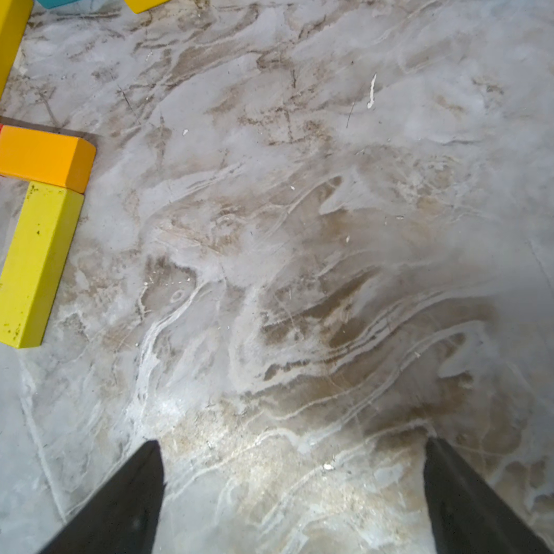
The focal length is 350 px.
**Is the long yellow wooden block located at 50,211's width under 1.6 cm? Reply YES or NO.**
NO

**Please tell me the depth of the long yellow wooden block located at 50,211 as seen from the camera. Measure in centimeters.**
21

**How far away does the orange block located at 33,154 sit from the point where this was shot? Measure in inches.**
8

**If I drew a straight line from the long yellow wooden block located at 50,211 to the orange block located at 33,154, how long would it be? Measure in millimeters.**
38

